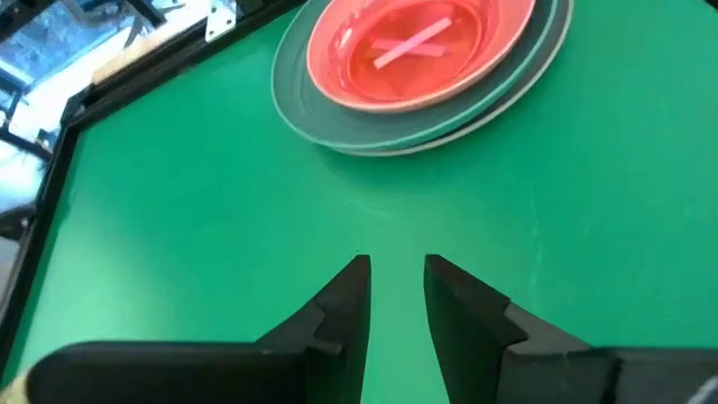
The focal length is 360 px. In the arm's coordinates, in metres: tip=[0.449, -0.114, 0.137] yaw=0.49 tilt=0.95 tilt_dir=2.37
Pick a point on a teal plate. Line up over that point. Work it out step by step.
Teal plate: pixel (348, 129)
Where the gripper would land: (466, 342)
Gap right in the image ≈ -0.069 m
Gap up in the image ≈ 0.167 m
Image right, in the arm's axes = (cos(yaw), sin(yaw)) = (cos(0.49), sin(0.49)) = (0.882, 0.471)
Image up, in the arm's axes = (-sin(yaw), cos(yaw)) = (-0.471, 0.882)
Move = gap right × image right + gap up × image up = -0.069 × (0.882, 0.471) + 0.167 × (-0.471, 0.882) = (-0.140, 0.115) m
Goal = tip + move = (0.449, -0.114) + (-0.140, 0.115) = (0.309, 0.001) m
Length of the move = √((-0.140)² + 0.115²) = 0.181 m
Lined up before moving (within 0.02 m)? 0.181 ≥ 0.02, so no
